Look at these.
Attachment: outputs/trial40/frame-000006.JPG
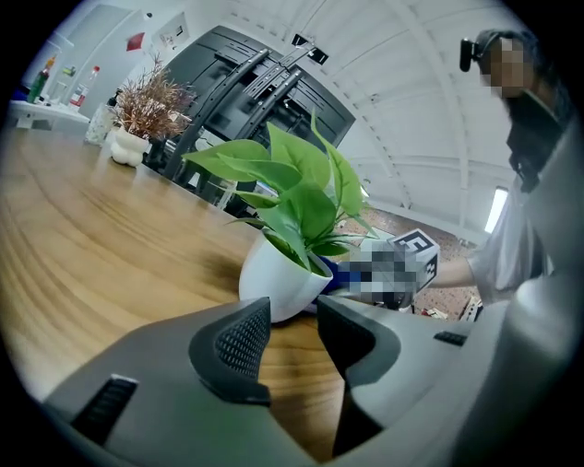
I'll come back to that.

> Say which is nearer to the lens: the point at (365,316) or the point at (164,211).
The point at (365,316)
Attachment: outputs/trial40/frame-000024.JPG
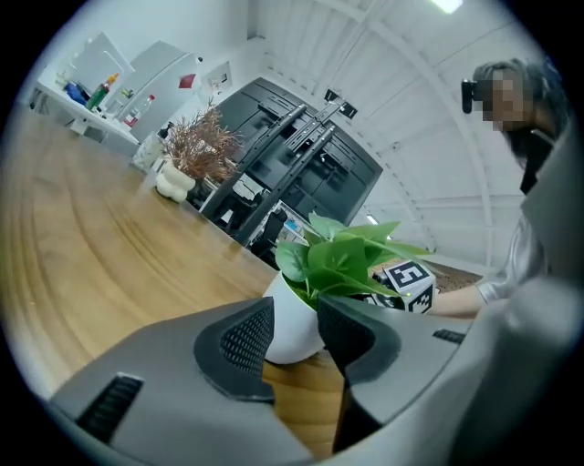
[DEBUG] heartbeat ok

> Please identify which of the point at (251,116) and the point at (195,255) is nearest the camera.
The point at (195,255)
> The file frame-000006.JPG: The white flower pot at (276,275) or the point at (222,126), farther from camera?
The point at (222,126)
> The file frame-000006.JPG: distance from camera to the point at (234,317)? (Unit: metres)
0.064 meters
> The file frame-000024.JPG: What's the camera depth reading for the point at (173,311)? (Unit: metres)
0.094 meters
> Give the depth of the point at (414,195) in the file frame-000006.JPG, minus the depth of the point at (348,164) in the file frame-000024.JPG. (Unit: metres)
2.154 meters
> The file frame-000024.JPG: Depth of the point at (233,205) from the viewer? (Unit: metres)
1.594 meters
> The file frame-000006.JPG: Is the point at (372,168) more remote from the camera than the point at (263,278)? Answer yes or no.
Yes
